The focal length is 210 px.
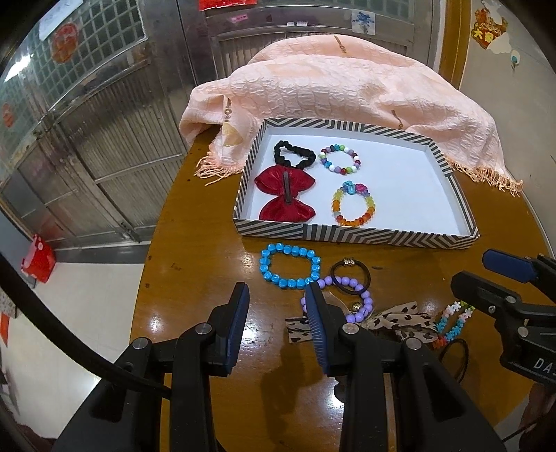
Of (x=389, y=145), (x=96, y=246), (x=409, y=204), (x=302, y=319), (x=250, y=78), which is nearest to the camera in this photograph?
(x=302, y=319)

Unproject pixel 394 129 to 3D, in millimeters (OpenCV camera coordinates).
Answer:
(212, -189, 315)

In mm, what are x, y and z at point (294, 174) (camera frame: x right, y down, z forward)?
(22, -81, 286)

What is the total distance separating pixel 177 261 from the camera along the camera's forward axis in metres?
0.249

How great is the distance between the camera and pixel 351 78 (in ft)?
1.024

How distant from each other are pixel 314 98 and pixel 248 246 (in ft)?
0.912

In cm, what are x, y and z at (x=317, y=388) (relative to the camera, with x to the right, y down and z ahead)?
(3.7, 14.7, 16.2)

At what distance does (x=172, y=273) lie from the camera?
0.241m

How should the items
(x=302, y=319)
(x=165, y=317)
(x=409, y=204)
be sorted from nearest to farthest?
(x=302, y=319) < (x=165, y=317) < (x=409, y=204)

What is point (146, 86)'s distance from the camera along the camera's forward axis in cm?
49.3

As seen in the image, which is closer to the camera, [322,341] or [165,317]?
[322,341]

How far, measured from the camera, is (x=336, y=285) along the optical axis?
0.710 ft

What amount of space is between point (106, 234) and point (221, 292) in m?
1.551

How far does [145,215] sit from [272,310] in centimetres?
116.9

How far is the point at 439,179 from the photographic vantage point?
0.948 feet

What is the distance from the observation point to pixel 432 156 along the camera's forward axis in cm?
30.7

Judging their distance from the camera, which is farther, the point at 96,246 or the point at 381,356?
the point at 96,246

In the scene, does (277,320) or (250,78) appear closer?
(277,320)

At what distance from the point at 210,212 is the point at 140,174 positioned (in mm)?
806

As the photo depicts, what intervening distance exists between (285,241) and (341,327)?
179 mm

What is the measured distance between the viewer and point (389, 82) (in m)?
0.344

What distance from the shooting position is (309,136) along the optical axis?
0.360 metres

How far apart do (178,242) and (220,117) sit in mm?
218
